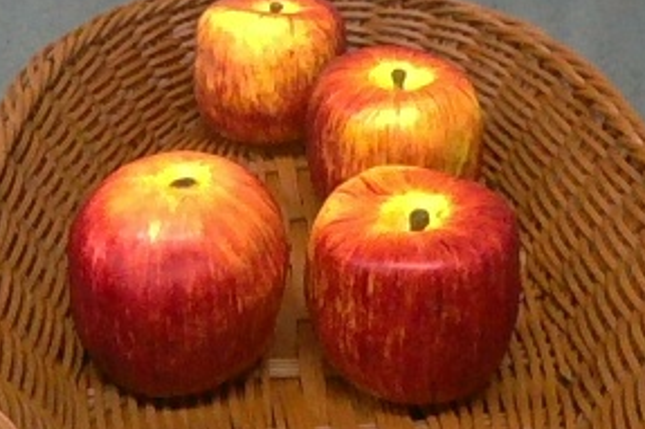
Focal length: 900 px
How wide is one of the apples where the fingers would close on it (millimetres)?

About 62 millimeters.

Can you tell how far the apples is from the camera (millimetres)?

246 millimeters or so.

